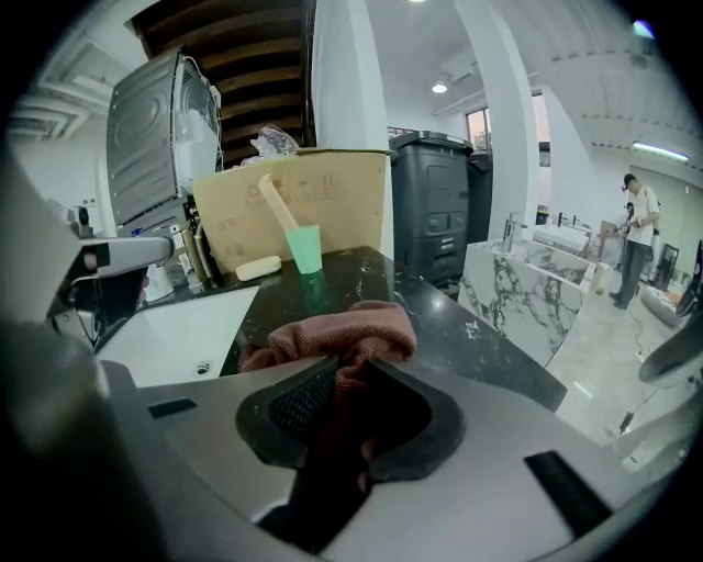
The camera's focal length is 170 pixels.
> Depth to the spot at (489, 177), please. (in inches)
Approx. 35.2 in
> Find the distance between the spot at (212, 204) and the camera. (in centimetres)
Approx. 32.6 cm
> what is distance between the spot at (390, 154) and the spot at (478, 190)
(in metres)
Approx. 1.036 m
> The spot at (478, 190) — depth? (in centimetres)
Approx. 96.6 cm
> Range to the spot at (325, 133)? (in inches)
Approx. 49.0 in
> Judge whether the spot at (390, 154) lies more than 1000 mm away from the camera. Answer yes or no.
No
